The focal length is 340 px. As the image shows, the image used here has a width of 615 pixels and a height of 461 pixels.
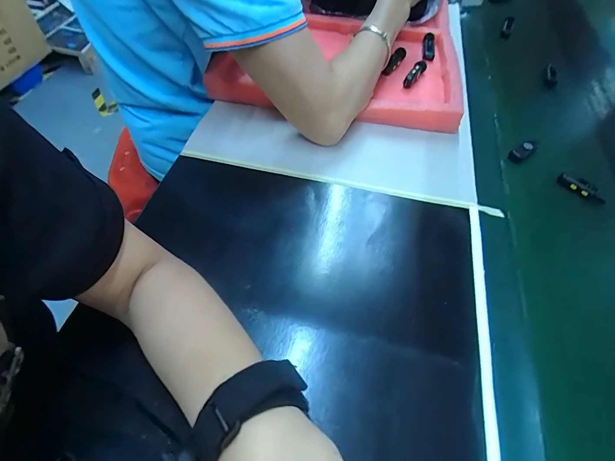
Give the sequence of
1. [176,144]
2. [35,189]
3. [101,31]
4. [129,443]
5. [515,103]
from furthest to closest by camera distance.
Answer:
[515,103] > [176,144] > [101,31] > [129,443] > [35,189]

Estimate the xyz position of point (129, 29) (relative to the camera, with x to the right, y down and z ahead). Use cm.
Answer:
(-21.9, -24.7, 42.0)

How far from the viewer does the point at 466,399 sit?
282mm

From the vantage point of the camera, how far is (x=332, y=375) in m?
0.296

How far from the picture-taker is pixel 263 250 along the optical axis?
0.358 metres

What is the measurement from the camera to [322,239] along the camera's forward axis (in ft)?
1.205

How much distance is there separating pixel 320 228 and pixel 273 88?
0.175 metres

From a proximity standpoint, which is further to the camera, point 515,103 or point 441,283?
point 515,103

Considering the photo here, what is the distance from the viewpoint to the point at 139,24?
0.414 m

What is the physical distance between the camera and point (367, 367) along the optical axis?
0.296 m

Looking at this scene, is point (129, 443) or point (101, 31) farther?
point (101, 31)

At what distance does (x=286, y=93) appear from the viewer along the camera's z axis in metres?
0.402

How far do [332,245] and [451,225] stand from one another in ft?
0.462

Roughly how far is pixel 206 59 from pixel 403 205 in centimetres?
33.0

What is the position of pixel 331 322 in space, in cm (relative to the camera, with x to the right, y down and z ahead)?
(2.2, 8.5, 31.5)

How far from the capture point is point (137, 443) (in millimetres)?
250

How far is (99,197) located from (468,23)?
791 mm

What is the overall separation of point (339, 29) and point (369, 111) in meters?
0.234

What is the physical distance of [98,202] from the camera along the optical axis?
0.738ft

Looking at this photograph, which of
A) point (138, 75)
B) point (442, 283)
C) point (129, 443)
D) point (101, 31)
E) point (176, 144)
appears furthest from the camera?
point (176, 144)

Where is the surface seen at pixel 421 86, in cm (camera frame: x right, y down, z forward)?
(17.7, -22.3, 53.0)

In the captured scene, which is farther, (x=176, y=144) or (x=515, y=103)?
(x=515, y=103)

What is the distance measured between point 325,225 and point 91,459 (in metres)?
0.277
